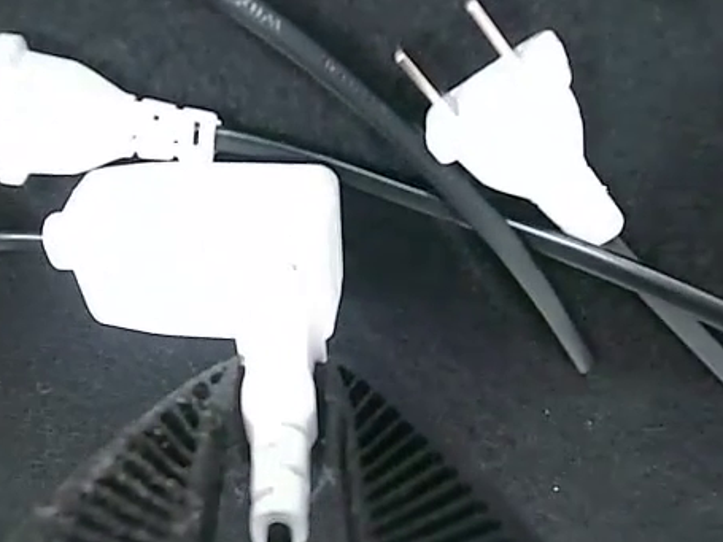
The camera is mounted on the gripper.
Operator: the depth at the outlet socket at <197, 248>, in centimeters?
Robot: 12.7 cm
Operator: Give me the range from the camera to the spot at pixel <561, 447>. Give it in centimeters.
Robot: 18.1 cm
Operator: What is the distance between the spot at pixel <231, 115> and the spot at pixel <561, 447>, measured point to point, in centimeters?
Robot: 11.4 cm
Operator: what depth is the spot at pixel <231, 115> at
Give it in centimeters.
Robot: 13.2 cm
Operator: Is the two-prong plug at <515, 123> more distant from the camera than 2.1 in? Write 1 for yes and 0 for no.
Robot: 1
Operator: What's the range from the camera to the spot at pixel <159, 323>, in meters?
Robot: 0.141 m
